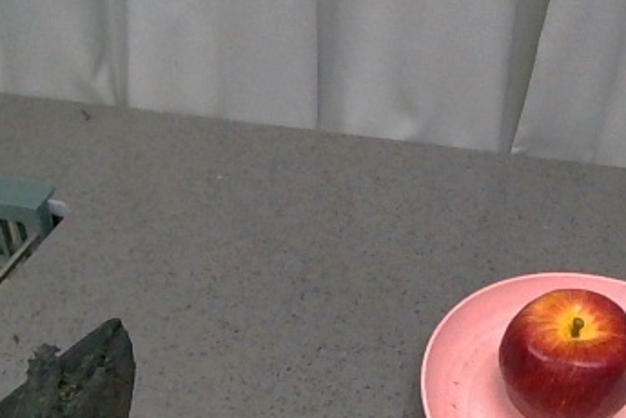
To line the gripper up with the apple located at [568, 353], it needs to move 10.5cm right.
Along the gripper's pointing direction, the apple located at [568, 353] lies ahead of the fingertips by 22.8cm.
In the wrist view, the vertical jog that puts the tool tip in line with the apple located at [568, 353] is 20.1cm down.
